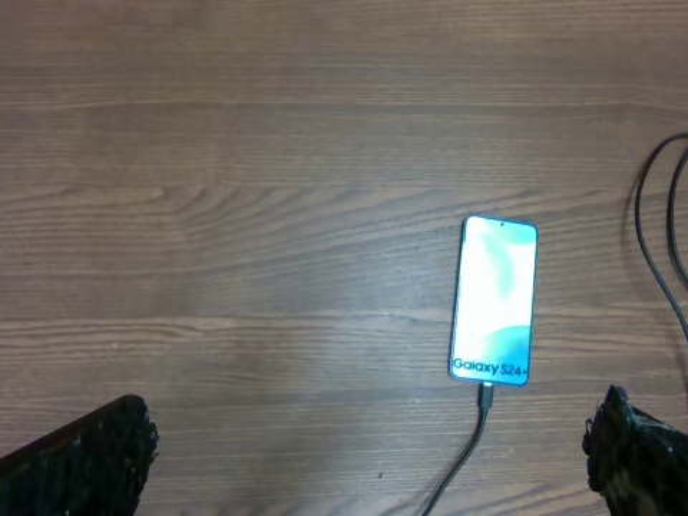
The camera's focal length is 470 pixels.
approach-axis distance from fingertips to the phone near column 496, row 300	31.2 centimetres
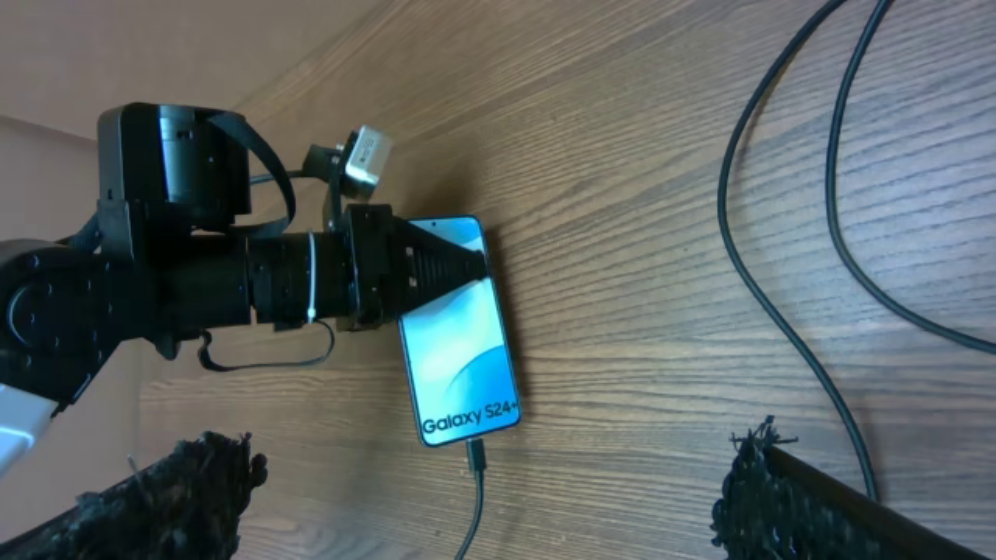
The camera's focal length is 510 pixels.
approach-axis distance from fingertips to the connector near column 476, row 461	21.2 centimetres
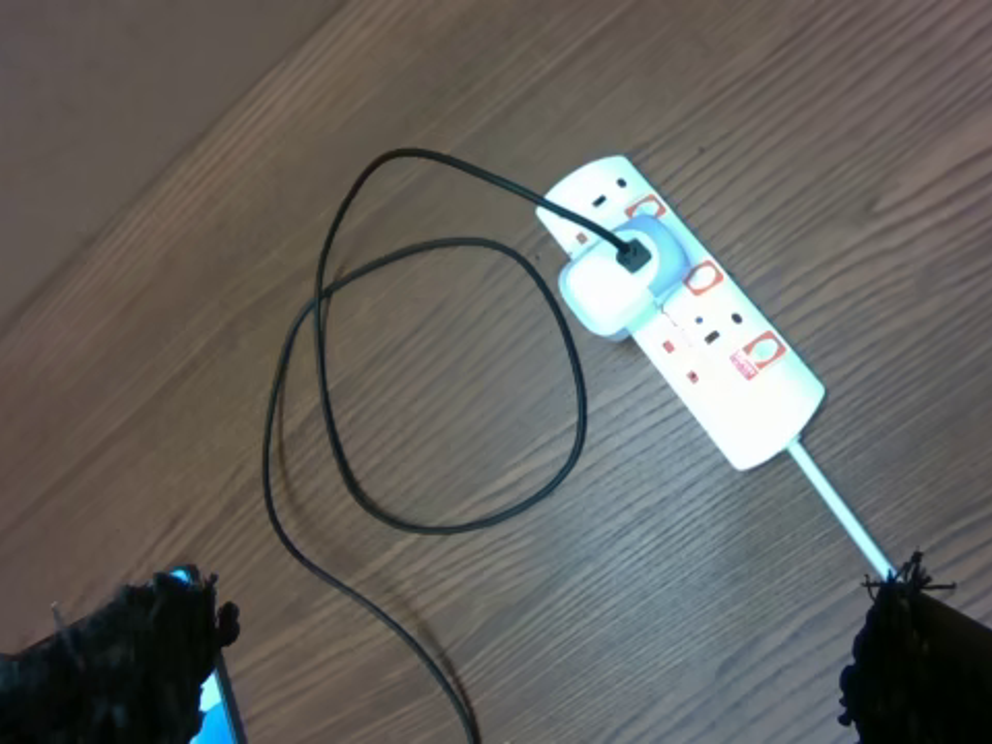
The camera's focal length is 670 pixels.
approach-axis distance from fingertips to the white socket near column 716, row 352	27.5 centimetres
